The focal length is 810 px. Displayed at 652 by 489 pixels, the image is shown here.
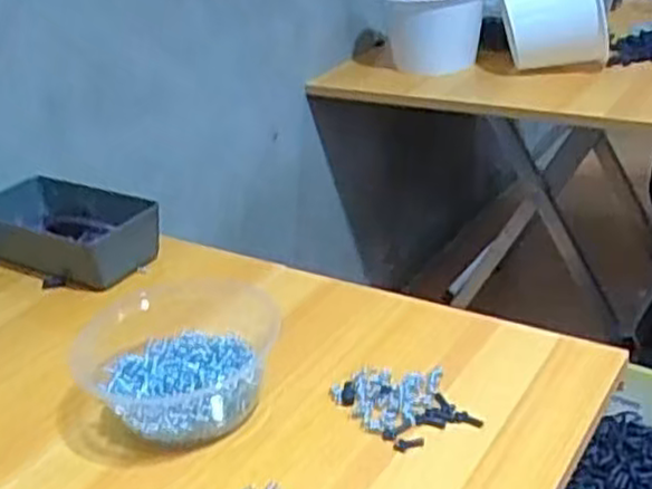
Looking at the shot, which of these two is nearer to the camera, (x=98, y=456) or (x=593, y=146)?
(x=98, y=456)

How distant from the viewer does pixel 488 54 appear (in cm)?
120.7

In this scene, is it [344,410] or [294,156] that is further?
[294,156]

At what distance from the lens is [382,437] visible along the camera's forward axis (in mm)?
508

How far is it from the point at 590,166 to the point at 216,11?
792mm

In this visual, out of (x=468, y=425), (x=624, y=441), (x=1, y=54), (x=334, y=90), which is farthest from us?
(x=334, y=90)

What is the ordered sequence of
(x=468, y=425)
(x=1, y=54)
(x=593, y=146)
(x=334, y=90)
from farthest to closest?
(x=593, y=146) → (x=334, y=90) → (x=1, y=54) → (x=468, y=425)

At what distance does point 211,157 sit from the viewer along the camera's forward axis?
41.38 inches

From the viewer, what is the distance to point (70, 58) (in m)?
0.832

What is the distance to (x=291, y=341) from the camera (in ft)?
1.971

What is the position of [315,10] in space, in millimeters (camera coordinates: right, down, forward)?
(-15, -331, 1143)

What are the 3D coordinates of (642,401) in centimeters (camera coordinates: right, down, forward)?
(40.9, 20.3, 103.9)

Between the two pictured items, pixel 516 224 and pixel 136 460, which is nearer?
pixel 136 460

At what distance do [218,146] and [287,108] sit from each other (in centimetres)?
13.6

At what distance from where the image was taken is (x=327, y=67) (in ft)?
3.948

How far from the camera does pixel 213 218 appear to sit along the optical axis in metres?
1.079

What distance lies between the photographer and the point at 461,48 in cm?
120.0

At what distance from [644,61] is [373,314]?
674 millimetres

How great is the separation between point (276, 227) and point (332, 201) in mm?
118

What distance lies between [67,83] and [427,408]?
1.743ft

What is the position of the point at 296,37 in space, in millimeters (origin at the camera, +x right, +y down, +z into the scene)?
(-42, -296, 1154)

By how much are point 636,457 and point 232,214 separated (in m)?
0.607

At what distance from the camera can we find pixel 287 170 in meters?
1.153
